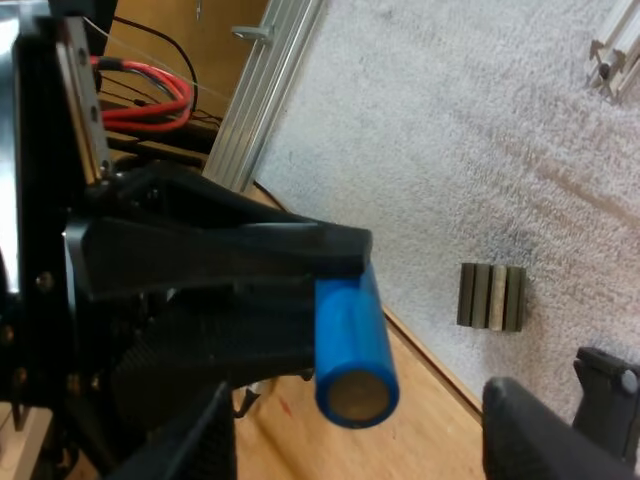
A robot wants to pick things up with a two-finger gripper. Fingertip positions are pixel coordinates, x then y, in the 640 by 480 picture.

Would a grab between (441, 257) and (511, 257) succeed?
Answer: No

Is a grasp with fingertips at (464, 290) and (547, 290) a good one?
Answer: Yes

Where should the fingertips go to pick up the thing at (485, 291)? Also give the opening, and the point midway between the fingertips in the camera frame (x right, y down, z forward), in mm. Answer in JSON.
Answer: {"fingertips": [[455, 284], [559, 321]], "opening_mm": 80, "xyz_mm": [113, 33, 395]}

